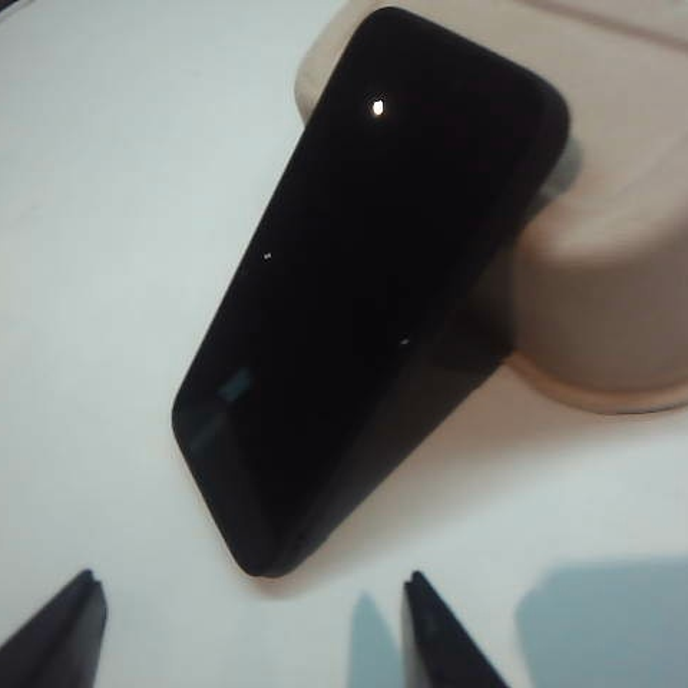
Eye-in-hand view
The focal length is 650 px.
<question>How far off is the pale beige moulded tray at (651, 244) from the hand's fingertips? No need to be exact.</question>
<answer>11 centimetres</answer>
<question>What is the separation between the fingertips and the glossy black slab phone at (364, 287)? No need to be exact.</question>
<answer>10 centimetres</answer>
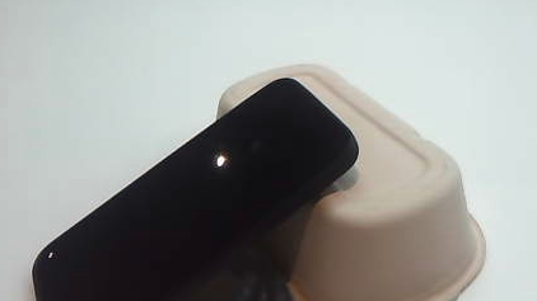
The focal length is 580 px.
<question>How far off is the phone at (191, 225) from the hand's fingertips? No need to be exact.</question>
<answer>19 centimetres</answer>
<question>What is the separation between the fingertips and the upturned beige pulp tray at (396, 244)? No need to be exact.</question>
<answer>18 centimetres</answer>
